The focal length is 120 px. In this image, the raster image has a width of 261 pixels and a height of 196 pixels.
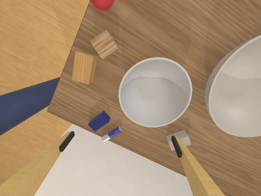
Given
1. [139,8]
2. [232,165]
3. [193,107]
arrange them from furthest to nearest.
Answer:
[232,165], [193,107], [139,8]

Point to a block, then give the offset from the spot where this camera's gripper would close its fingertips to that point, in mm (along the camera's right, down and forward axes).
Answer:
(84, 67), offset (-74, -87, 102)

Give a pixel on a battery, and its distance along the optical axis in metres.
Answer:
(111, 134), 0.272 metres

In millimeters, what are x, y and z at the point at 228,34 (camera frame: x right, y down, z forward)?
(176, -114, 215)

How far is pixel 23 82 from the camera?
1035 millimetres

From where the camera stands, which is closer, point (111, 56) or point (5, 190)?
point (5, 190)

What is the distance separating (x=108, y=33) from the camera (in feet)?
0.612

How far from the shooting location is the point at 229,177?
33.6 cm

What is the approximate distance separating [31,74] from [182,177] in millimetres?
1465

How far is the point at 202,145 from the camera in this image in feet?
0.982

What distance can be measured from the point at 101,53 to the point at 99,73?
51 mm

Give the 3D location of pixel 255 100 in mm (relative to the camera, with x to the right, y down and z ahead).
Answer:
(257, 5, 245)

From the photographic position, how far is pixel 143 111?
0.245 meters

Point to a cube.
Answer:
[105, 45]

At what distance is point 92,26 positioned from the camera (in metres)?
0.211

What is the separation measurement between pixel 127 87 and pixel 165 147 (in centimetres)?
18.7

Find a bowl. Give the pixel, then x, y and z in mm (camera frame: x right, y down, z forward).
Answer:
(155, 92), at (52, -11, 248)

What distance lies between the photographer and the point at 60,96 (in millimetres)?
256

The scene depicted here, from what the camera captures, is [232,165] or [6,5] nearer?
[232,165]

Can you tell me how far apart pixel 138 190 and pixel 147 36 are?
70.9cm

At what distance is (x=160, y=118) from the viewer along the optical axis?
23.3 centimetres
